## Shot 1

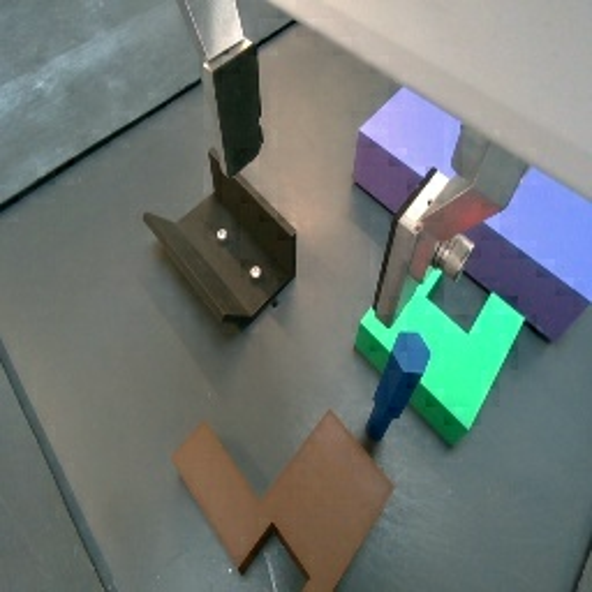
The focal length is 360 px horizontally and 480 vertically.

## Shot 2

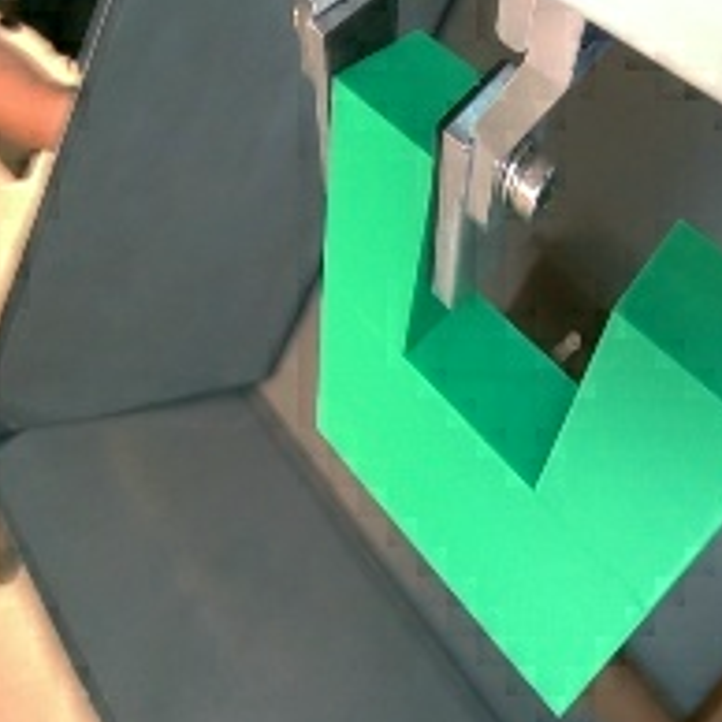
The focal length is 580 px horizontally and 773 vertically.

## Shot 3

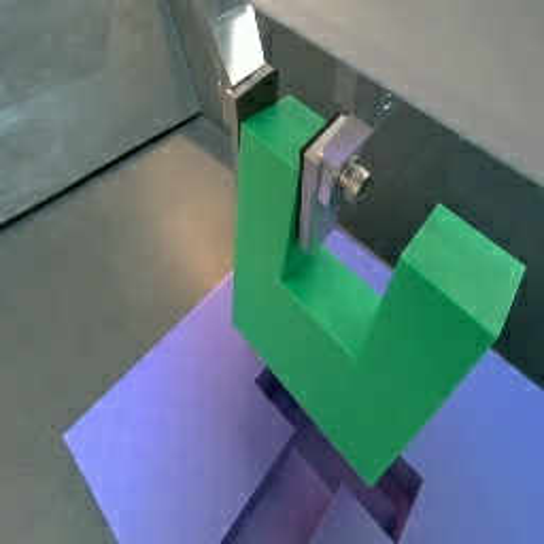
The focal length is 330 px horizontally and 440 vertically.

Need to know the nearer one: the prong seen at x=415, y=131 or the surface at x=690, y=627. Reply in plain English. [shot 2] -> That's the prong seen at x=415, y=131.
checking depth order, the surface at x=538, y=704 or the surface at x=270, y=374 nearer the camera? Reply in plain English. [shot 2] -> Closer: the surface at x=538, y=704
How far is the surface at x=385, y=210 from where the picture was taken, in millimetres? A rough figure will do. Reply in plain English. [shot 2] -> It's about 131 millimeters away.
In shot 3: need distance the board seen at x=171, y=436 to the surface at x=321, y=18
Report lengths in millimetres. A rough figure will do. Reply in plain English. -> Somewhere around 180 millimeters.
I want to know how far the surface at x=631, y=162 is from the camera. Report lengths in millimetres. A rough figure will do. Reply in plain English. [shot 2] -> 385 millimeters.
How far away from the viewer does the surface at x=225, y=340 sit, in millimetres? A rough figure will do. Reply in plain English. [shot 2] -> Looks like 508 millimeters.
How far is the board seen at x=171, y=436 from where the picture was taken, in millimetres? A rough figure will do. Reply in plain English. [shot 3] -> Maybe 195 millimeters.
